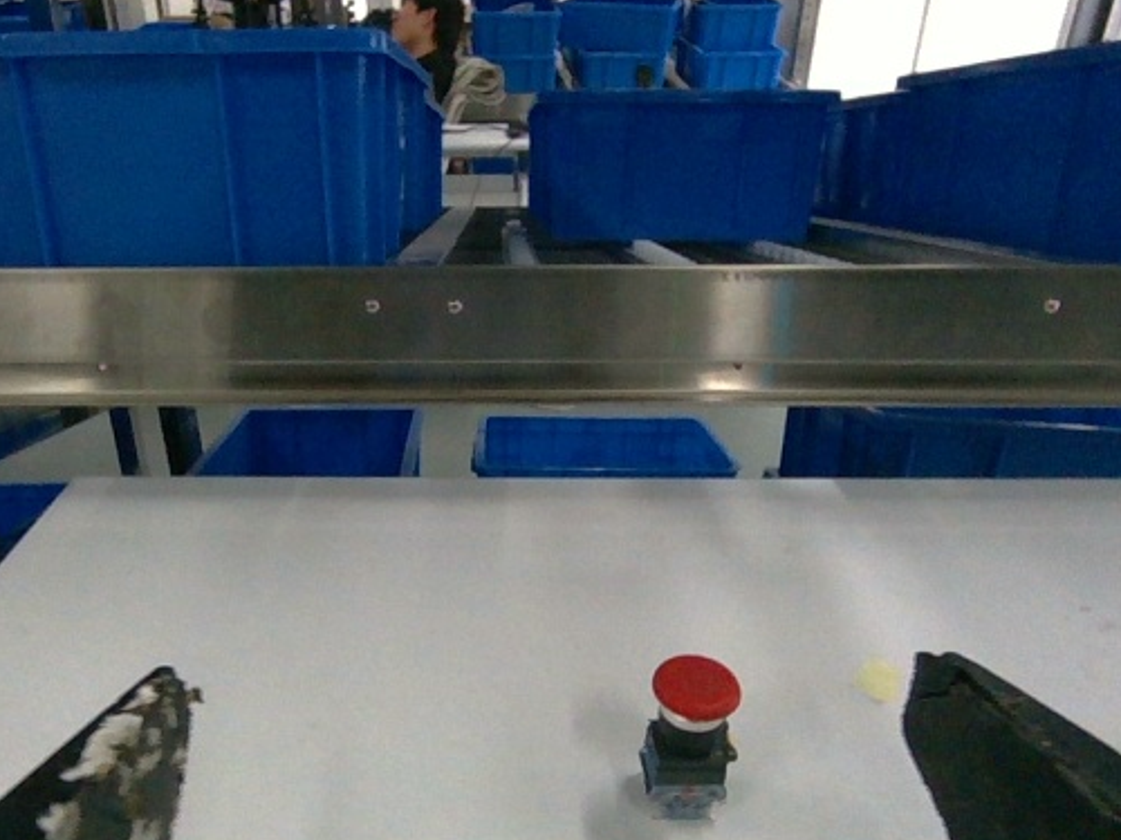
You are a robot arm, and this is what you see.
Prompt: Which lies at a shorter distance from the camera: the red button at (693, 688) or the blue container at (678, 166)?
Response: The red button.

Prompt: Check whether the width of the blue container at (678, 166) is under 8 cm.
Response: No.

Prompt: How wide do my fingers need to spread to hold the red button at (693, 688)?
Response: 3.6 cm.

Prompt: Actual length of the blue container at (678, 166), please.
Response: 32.8 cm.

